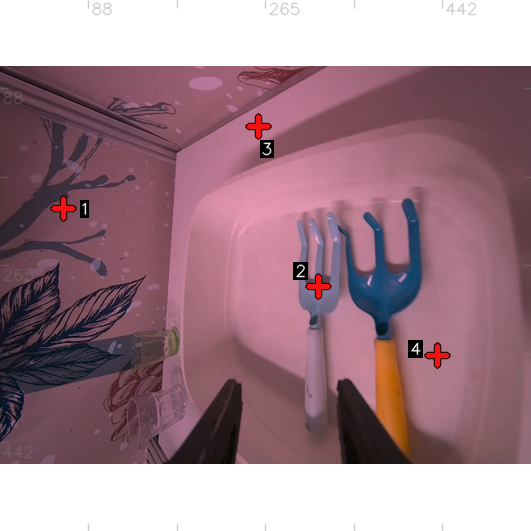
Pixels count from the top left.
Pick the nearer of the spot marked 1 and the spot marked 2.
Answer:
The spot marked 2
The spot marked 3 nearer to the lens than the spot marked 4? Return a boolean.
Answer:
False
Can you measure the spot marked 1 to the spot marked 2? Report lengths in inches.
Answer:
Approx. 22.5 inches
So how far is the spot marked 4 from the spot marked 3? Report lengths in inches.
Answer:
Approx. 14.4 inches
